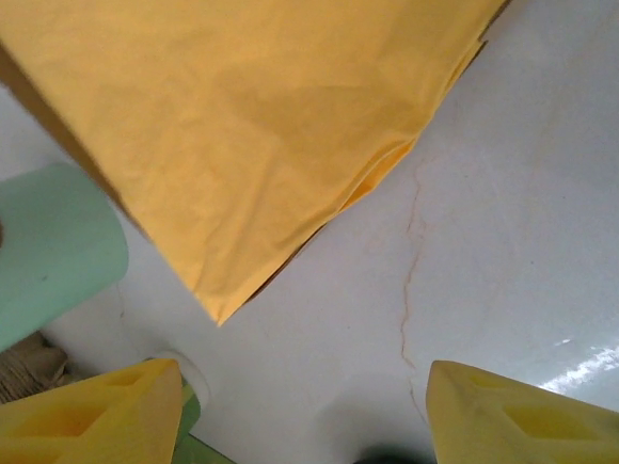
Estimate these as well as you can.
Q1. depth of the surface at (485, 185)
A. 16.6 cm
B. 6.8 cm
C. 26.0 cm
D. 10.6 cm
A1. A

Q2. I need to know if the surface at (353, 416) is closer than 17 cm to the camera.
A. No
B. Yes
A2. A

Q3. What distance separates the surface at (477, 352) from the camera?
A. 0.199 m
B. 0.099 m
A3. A

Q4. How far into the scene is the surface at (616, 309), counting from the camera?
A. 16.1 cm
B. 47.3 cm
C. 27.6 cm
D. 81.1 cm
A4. A

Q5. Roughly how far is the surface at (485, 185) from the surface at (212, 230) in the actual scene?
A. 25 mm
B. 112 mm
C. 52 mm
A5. B

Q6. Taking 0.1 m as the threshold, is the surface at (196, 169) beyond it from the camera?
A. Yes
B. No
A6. A

